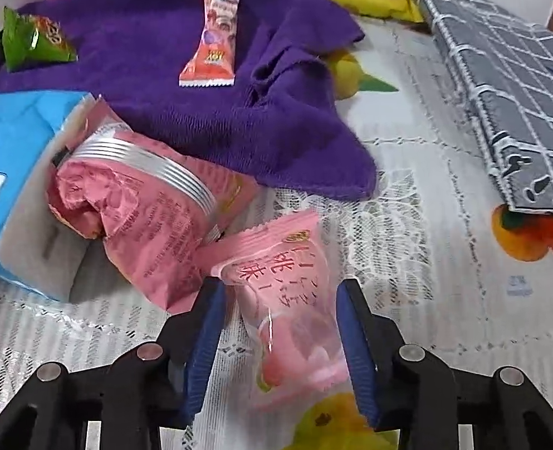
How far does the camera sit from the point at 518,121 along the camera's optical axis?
0.165 meters

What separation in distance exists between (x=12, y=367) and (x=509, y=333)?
0.752 feet

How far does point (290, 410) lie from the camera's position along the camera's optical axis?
11.6 centimetres

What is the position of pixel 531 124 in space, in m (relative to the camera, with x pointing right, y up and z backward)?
(0.164, 0.061, -0.169)

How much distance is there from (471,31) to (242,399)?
283 mm

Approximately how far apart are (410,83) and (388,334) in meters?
0.205

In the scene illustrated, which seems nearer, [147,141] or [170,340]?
[170,340]

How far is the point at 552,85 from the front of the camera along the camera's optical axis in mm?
222

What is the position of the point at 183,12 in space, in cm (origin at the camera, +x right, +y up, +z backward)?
(-9.0, 20.0, -27.2)

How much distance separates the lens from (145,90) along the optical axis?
210 mm

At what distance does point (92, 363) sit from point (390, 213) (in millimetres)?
154

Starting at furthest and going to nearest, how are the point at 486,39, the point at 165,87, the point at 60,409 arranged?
the point at 486,39 > the point at 165,87 > the point at 60,409

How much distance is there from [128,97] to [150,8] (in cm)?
14.6

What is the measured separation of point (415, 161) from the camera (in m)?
0.181

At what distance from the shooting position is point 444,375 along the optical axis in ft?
0.217

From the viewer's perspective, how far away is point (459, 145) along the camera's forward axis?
0.190m

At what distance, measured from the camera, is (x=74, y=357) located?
121 mm

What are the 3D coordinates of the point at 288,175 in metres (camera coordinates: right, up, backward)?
(0.006, 0.024, -0.167)

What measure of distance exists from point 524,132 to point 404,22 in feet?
0.643

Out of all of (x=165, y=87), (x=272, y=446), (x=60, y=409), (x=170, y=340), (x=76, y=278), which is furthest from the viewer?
(x=165, y=87)

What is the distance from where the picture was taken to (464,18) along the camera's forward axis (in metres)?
0.215

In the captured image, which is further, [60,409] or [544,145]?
[544,145]
